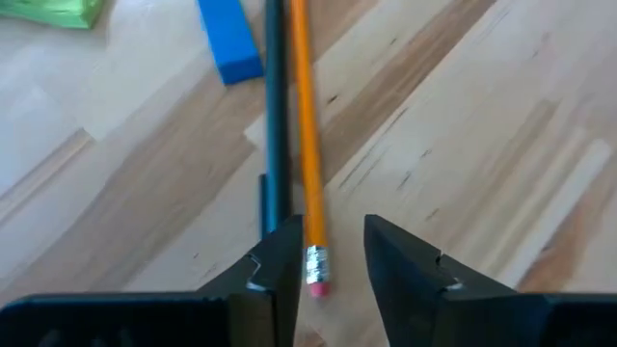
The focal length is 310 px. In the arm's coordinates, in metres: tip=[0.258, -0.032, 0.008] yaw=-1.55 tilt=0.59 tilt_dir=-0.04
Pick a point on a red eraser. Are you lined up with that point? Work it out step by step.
Red eraser: at (320, 288)
Where the gripper would land: (331, 234)
Gap right in the image ~ -0.005 m
Gap up in the image ~ -0.022 m
Image right, in the arm's axes = (cos(yaw), sin(yaw)) = (cos(-1.55), sin(-1.55)) = (0.021, -1.000)
Image up, in the arm's axes = (-sin(yaw), cos(yaw)) = (1.000, 0.021)
Move = gap right * image right + gap up * image up = -0.005 * (0.021, -1.000) + (-0.022) * (1.000, 0.021) = (-0.022, 0.005) m
Target = tip + move = (0.258, -0.032) + (-0.022, 0.005) = (0.236, -0.027) m
Length of the move = sqrt((-0.022)**2 + 0.005**2) = 0.023 m
Lined up (within 0.02 m)? 0.023 >= 0.02, so no
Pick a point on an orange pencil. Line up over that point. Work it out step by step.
Orange pencil: at (318, 268)
Where the gripper would land: (331, 234)
Gap right in the image ~ -0.006 m
Gap up in the image ~ -0.014 m
Image right, in the arm's axes = (cos(yaw), sin(yaw)) = (cos(-1.55), sin(-1.55)) = (0.021, -1.000)
Image up, in the arm's axes = (-sin(yaw), cos(yaw)) = (1.000, 0.021)
Move = gap right * image right + gap up * image up = -0.006 * (0.021, -1.000) + (-0.014) * (1.000, 0.021) = (-0.014, 0.006) m
Target = tip + move = (0.258, -0.032) + (-0.014, 0.006) = (0.244, -0.026) m
Length of the move = sqrt((-0.014)**2 + 0.006**2) = 0.015 m
Lined up already (within 0.02 m)? 0.015 < 0.02, so yes
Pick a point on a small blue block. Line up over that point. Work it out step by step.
Small blue block: at (232, 43)
Where the gripper would land: (331, 234)
Gap right in the image ~ -0.045 m
Gap up in the image ~ 0.086 m
Image right, in the arm's axes = (cos(yaw), sin(yaw)) = (cos(-1.55), sin(-1.55)) = (0.021, -1.000)
Image up, in the arm's axes = (-sin(yaw), cos(yaw)) = (1.000, 0.021)
Move = gap right * image right + gap up * image up = -0.045 * (0.021, -1.000) + 0.086 * (1.000, 0.021) = (0.085, 0.047) m
Target = tip + move = (0.258, -0.032) + (0.085, 0.047) = (0.343, 0.015) m
Length of the move = sqrt(0.085**2 + 0.047**2) = 0.097 m
Lined up already (within 0.02 m)? 0.097 >= 0.02, so no
